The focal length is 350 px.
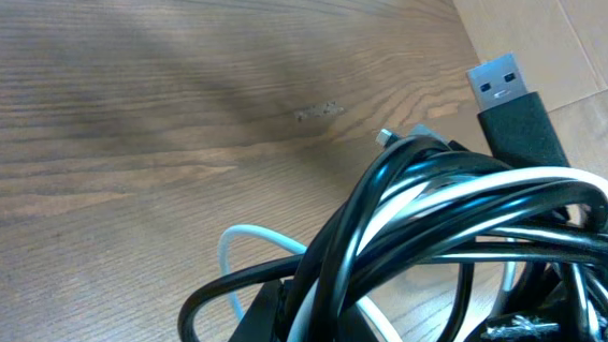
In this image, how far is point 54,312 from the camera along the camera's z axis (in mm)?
248

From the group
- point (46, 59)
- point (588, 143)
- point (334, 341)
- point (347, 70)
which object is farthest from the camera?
point (588, 143)

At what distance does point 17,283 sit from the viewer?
24.2cm

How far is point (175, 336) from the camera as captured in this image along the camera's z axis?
28.7 cm

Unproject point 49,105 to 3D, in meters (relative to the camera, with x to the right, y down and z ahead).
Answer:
(-0.208, -0.054, 0.284)

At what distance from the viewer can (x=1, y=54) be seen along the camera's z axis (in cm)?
27.6

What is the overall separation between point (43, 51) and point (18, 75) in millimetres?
29

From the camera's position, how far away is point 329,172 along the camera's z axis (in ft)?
1.416

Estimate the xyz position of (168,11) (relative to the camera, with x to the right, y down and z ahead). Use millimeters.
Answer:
(-144, -170, 370)

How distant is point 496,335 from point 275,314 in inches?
2.37

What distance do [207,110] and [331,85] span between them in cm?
18.7

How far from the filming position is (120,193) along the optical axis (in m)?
0.295

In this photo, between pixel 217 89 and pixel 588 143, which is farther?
pixel 588 143

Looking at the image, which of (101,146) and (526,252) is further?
(101,146)

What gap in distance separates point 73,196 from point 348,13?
17.98 inches

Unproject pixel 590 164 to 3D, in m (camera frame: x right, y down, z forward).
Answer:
(0.542, -0.012, 0.651)

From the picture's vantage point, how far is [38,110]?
279 mm

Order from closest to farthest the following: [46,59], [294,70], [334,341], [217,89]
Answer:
[334,341]
[46,59]
[217,89]
[294,70]

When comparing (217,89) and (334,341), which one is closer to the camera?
(334,341)

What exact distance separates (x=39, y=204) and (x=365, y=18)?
1.671 feet

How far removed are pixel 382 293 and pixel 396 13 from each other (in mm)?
484

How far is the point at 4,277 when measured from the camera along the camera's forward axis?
240 mm

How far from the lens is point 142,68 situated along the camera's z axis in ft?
1.105
